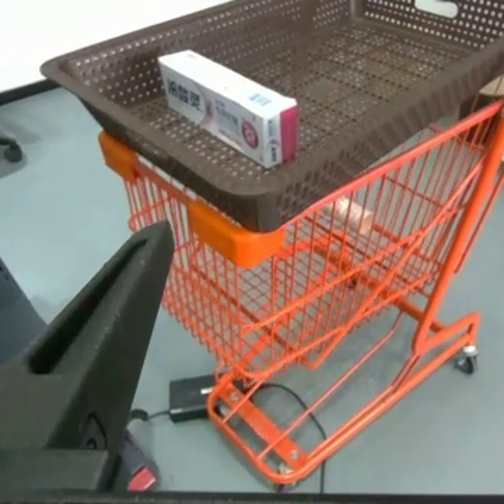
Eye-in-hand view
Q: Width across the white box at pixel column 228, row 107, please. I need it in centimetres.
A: approx. 6.9 cm
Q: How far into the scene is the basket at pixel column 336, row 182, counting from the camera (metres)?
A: approx. 0.397 m
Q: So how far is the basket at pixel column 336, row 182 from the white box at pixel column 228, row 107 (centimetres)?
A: approx. 13.1 cm
